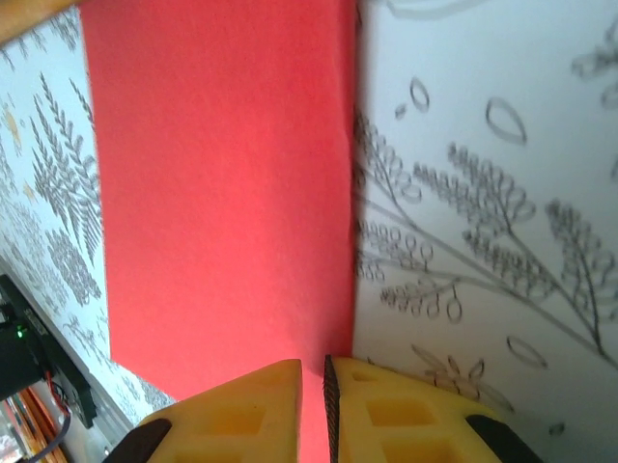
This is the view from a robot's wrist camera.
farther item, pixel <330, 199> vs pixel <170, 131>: Pixel <170, 131>.
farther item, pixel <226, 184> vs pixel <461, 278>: Pixel <226, 184>.
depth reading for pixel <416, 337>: 74 mm.
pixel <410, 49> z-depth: 56 mm.
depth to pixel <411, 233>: 67 mm.
